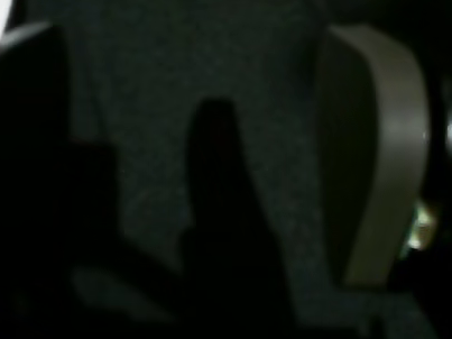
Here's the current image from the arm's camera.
the spot at pixel column 281, row 100 distance from viewpoint: 207 millimetres
the spot at pixel column 124, row 184 distance from lens: 205 millimetres
dist the spot at pixel column 107, row 105 to the spot at pixel column 239, row 105: 46 millimetres
the spot at pixel column 172, row 248 depth value: 201 millimetres
the spot at pixel column 322, row 254 distance from viewpoint: 200 millimetres
